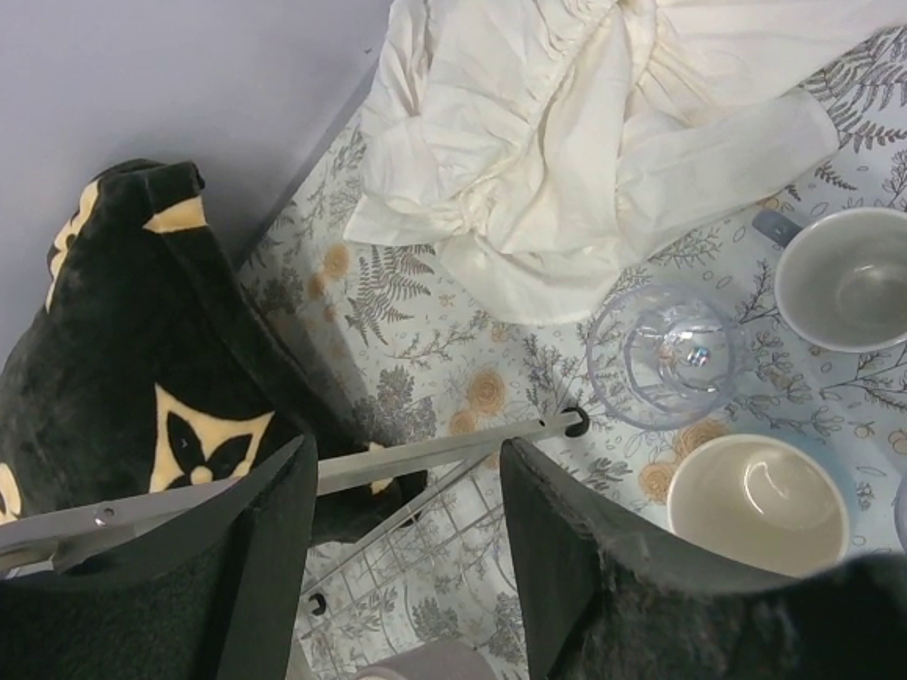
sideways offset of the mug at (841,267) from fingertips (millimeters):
246 right
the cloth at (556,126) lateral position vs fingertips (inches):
3.8 right
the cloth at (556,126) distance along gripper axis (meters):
0.307
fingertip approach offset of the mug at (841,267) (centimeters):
18.4
